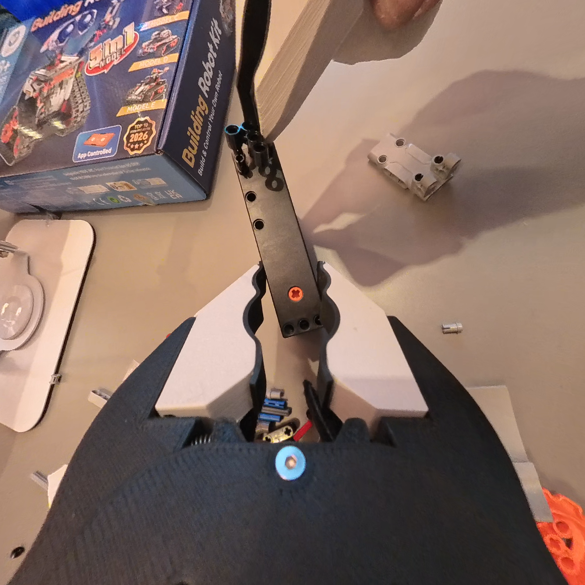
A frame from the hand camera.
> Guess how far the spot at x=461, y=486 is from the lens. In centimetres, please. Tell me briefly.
The camera is separated from the spot at x=461, y=486 by 4.9 centimetres.
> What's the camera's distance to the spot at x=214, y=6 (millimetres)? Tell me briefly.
The depth of the spot at x=214, y=6 is 214 millimetres.
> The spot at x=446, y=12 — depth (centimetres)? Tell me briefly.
The camera is separated from the spot at x=446, y=12 by 19.2 centimetres.
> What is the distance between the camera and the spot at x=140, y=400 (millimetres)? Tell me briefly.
From the lens, the spot at x=140, y=400 is about 65 millimetres away.
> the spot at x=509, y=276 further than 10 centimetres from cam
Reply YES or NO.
YES
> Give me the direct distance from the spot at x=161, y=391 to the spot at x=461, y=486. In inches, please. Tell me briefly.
The spot at x=161, y=391 and the spot at x=461, y=486 sit about 2.9 inches from each other.
